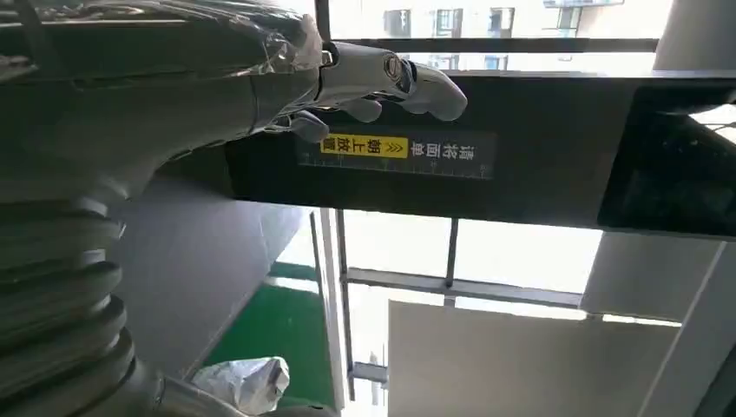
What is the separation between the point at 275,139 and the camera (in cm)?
43.5
